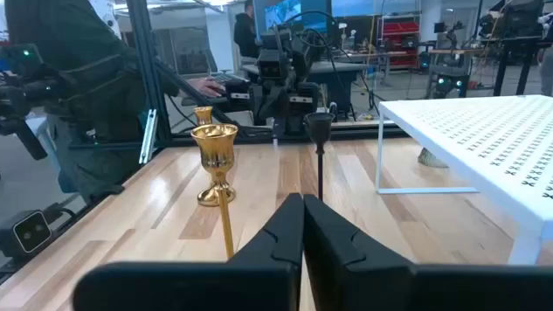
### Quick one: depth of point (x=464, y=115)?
33.7 cm

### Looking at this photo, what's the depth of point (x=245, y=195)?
50.6 cm

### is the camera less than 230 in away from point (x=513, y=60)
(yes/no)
yes

